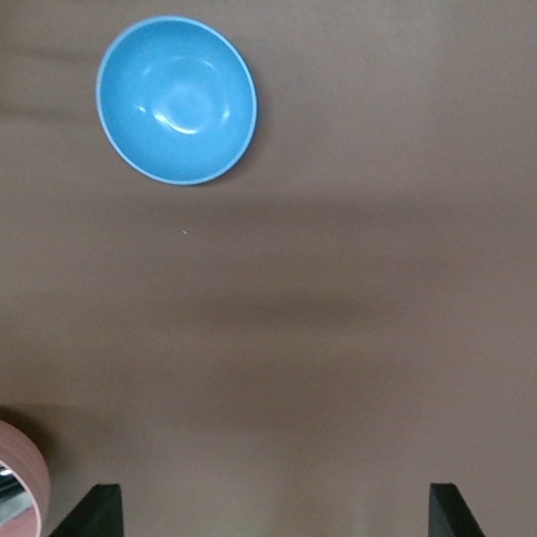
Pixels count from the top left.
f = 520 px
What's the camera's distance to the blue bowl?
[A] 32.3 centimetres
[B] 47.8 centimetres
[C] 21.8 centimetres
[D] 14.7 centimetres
B
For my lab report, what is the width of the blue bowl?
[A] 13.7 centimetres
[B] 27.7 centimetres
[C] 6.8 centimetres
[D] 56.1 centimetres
A
